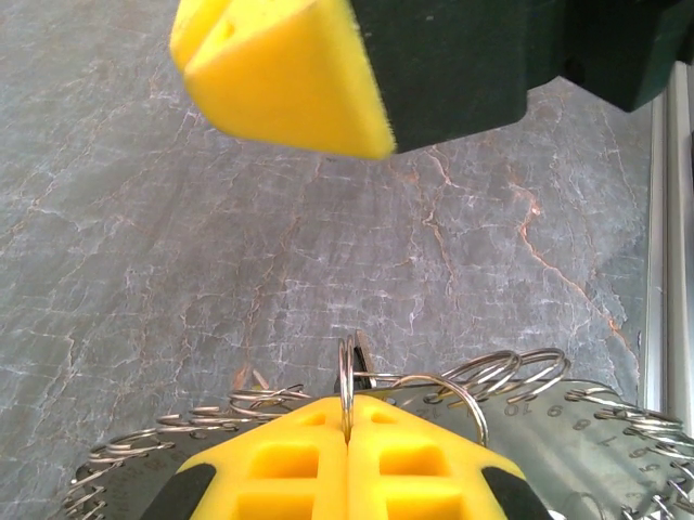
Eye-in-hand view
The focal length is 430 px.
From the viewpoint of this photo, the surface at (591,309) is 25.7 cm away.
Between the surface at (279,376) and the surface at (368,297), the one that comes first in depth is the surface at (279,376).
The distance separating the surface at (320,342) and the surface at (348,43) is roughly 18.7 cm.
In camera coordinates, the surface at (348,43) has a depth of 6.4 cm.
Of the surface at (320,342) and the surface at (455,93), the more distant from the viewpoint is the surface at (320,342).
